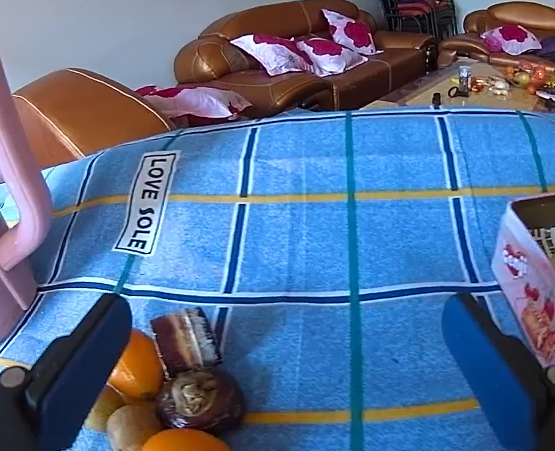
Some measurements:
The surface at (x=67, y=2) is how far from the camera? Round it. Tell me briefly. The camera is separated from the surface at (x=67, y=2) by 1.62 m.
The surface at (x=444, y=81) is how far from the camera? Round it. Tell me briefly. The camera is separated from the surface at (x=444, y=81) by 1.67 m.
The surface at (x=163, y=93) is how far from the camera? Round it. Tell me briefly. The camera is separated from the surface at (x=163, y=93) by 1.38 m.
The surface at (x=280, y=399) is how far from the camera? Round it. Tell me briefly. The camera is separated from the surface at (x=280, y=399) by 0.17 m.
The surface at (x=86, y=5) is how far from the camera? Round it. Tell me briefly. The camera is separated from the surface at (x=86, y=5) by 1.71 m.
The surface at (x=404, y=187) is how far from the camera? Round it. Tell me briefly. The camera is separated from the surface at (x=404, y=187) by 0.26 m.
